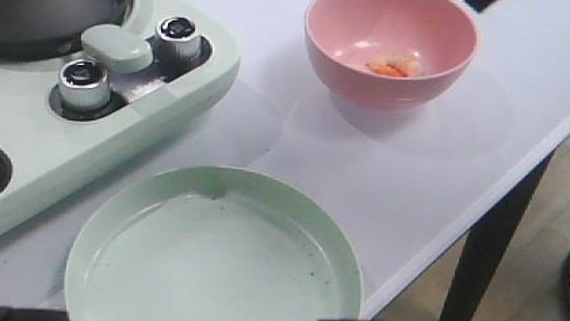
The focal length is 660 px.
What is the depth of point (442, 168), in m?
0.508
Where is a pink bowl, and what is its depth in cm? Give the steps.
Position in the image: (359, 20)
Endpoints: (308, 44), (475, 44)
Apparent span = 475 - 308 = 167 px
Actual span: about 13.2 cm
Depth = focal length * actual span / apparent span = 660 * 13.2 / 167 = 52.2 cm
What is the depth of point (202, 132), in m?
0.531
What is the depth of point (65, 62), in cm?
49.0
